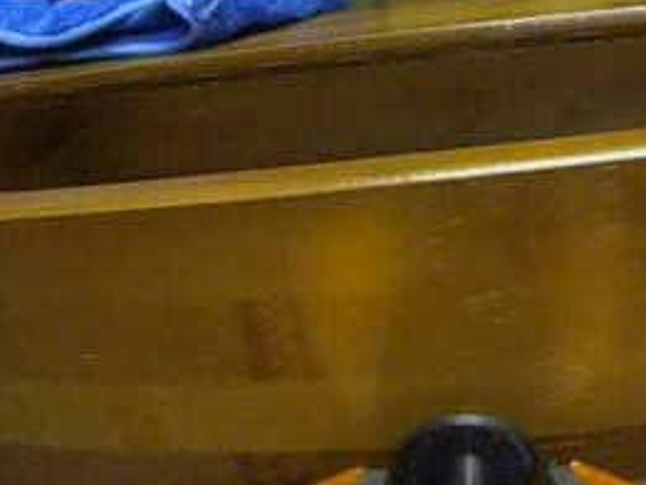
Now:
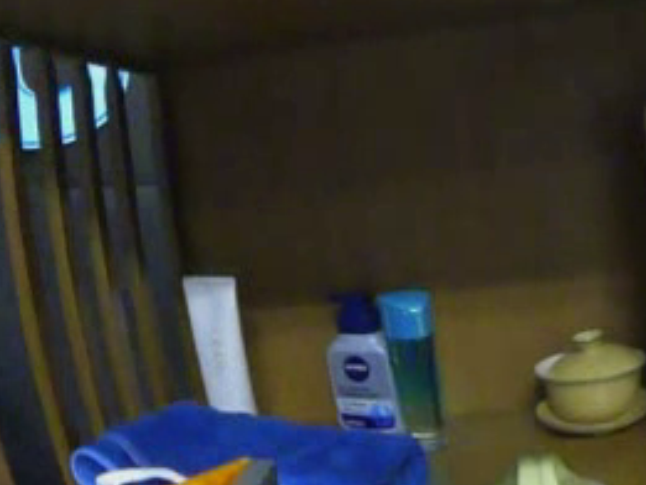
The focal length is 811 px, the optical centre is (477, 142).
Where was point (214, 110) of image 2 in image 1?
out of view
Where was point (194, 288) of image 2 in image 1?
out of view
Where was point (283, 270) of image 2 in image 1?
out of view
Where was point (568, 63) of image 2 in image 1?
out of view
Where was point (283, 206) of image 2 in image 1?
out of view
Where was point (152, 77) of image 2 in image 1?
out of view
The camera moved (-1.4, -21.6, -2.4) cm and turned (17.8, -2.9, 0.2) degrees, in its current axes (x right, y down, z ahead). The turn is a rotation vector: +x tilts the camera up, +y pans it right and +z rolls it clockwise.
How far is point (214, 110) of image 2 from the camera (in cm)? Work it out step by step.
In image 1: out of view, so can't triangulate
Depth ≈ 67.7 cm
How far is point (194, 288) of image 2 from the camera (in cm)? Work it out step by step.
In image 1: out of view, so can't triangulate
Depth ≈ 59.5 cm
